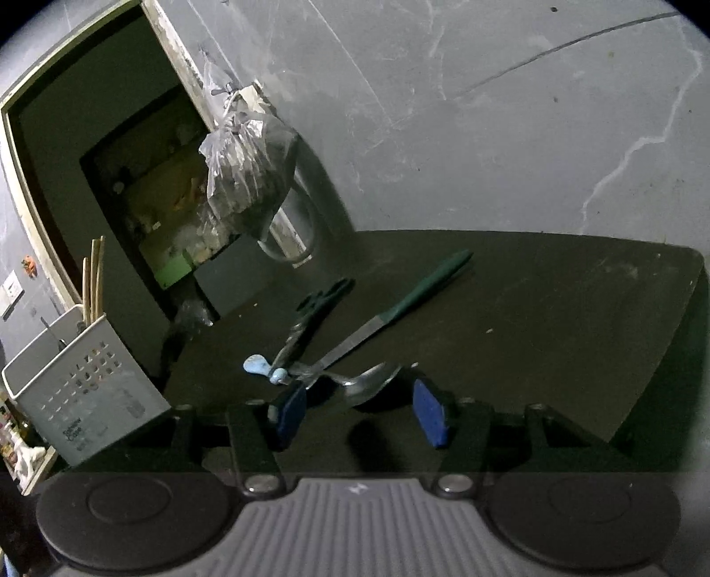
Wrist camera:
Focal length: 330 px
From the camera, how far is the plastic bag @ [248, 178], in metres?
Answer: ~0.61 metres
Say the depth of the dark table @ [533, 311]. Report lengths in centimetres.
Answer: ~18 centimetres
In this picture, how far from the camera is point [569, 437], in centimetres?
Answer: ~7 centimetres
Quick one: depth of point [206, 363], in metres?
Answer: ~0.46 metres
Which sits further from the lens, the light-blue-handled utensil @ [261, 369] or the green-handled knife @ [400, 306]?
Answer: The light-blue-handled utensil
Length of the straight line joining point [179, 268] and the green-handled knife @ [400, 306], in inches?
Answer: ~80 inches
